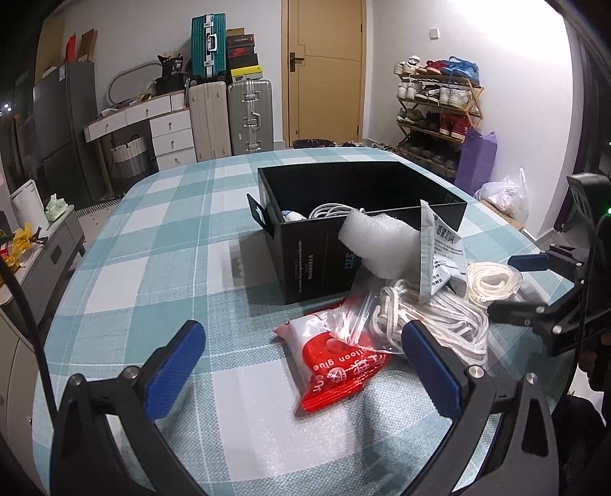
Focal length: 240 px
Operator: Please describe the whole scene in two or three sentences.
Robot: A table with a checked cloth stands in a room, holding an open box, a red and white packet and bundled white cables. Gripper jaws with blue pads reach in from the edges of the view. Suitcases, a set of white drawers, a closed door and a rack of shoes are visible in the background.
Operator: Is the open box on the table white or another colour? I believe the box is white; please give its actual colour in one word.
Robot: Black
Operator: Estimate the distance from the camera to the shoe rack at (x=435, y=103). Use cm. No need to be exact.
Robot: approx. 113 cm
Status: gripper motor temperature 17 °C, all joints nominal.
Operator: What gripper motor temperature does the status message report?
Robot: 17 °C
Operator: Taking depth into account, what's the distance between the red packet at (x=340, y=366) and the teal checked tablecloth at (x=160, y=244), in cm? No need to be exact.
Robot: approx. 24 cm
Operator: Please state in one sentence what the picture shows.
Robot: The picture shows a table in a room, with an open box, a shiny packet and bundles of cable on it, and robotic grippers in the foreground.
